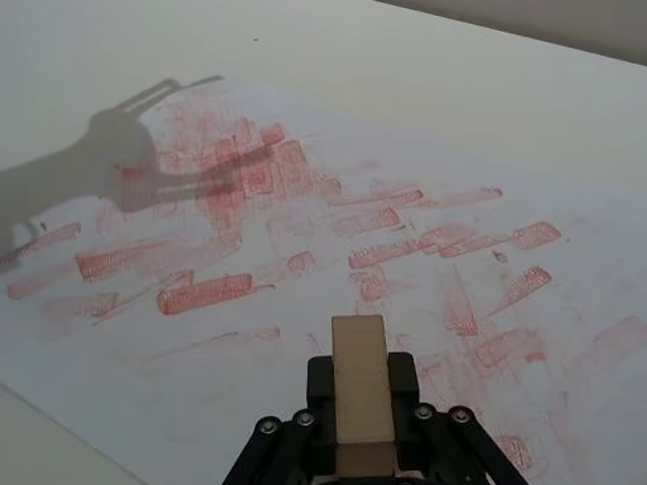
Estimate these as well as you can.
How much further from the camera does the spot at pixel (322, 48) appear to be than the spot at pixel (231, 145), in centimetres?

5.3 cm

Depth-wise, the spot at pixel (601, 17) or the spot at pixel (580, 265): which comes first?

the spot at pixel (580, 265)

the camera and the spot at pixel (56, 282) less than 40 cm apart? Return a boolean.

true

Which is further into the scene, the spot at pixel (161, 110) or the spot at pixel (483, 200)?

the spot at pixel (161, 110)

